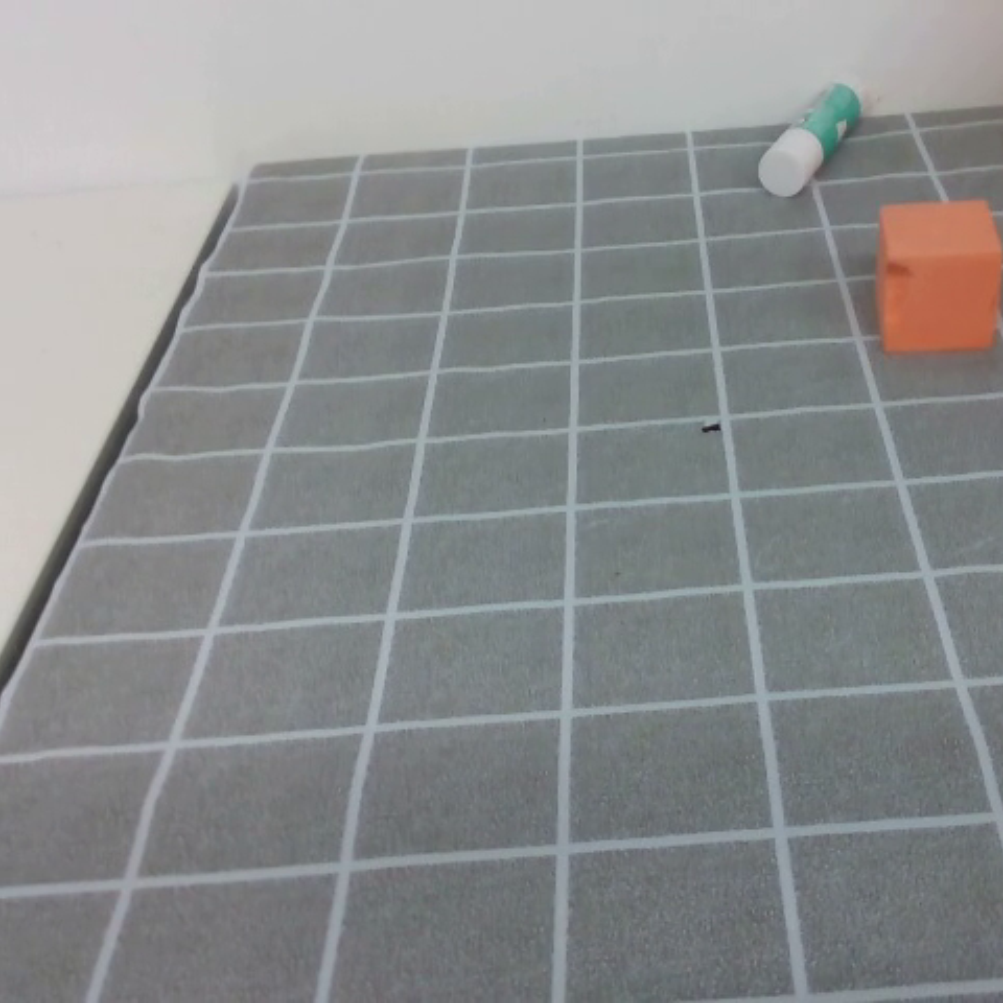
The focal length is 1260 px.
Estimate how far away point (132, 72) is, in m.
0.581
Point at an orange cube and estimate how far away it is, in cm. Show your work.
Location: (939, 262)
Edges: (937, 204), (942, 350)
Span in the image = sqrt((942 - 937)^2 + (350 - 204)^2) = 146 px
Physical span ≈ 5.0 cm
Distance = focal length * physical span / span in the image = 1260 * 5.0 / 146 = 43.2 cm
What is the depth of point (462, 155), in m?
0.592
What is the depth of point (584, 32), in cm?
56.7
